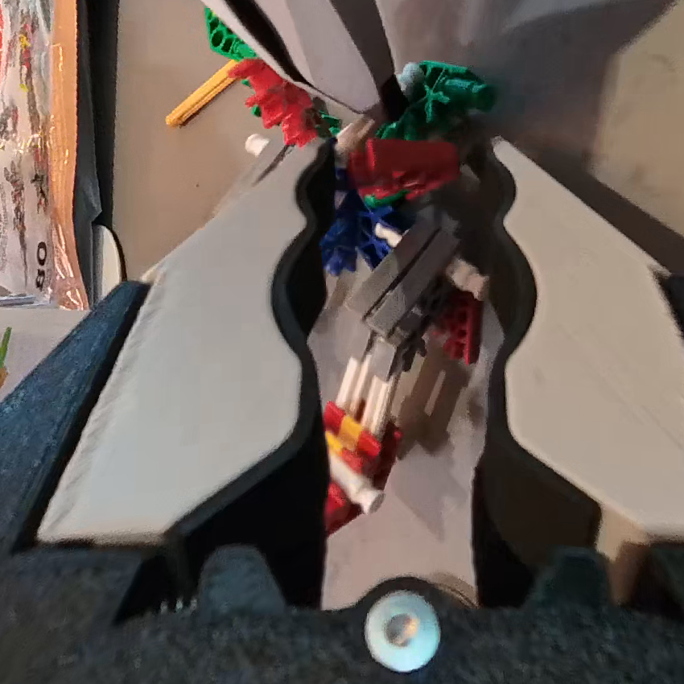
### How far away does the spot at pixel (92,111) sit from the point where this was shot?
33.9 cm

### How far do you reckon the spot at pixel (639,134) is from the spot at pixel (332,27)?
6.6 cm

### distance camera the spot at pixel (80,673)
5.7 cm

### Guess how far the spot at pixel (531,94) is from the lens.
14.0 cm

